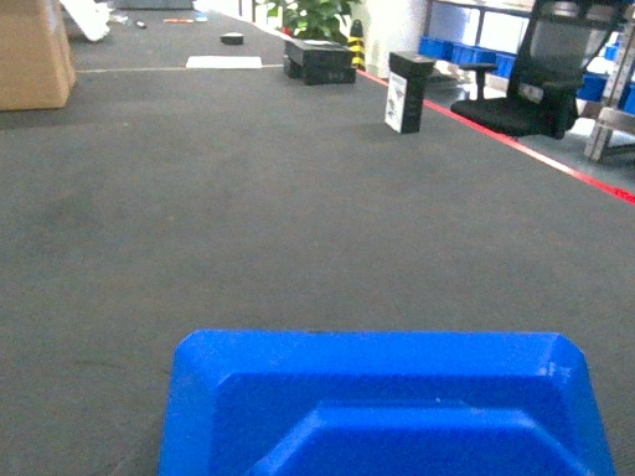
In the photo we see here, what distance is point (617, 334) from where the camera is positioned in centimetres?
44.9

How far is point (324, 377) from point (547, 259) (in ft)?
1.83

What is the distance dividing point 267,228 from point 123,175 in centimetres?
26.5

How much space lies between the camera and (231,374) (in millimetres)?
62

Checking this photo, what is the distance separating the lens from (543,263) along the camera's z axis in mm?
551

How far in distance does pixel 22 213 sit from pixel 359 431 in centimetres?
66.1

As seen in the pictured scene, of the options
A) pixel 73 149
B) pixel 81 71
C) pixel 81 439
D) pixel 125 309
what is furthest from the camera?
pixel 81 71

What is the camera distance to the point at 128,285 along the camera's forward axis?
0.48 metres

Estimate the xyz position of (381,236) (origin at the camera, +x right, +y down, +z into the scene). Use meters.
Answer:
(0.074, -0.002, 0.590)

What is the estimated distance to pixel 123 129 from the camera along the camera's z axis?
2.932 ft

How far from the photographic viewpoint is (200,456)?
5.9cm

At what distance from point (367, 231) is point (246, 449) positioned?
0.55 m

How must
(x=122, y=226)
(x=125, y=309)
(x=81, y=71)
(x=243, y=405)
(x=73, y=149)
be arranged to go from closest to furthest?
(x=243, y=405)
(x=125, y=309)
(x=122, y=226)
(x=73, y=149)
(x=81, y=71)

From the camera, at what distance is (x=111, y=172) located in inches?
28.56

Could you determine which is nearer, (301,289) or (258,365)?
(258,365)

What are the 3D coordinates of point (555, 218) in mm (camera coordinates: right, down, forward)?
(308, -25, 656)

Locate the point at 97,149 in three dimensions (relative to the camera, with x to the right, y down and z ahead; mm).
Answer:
(-356, -143, 806)

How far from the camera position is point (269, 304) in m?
0.46

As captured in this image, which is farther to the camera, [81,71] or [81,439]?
[81,71]

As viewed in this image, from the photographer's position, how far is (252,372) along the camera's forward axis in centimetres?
6.3

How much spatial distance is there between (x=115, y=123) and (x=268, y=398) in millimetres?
969
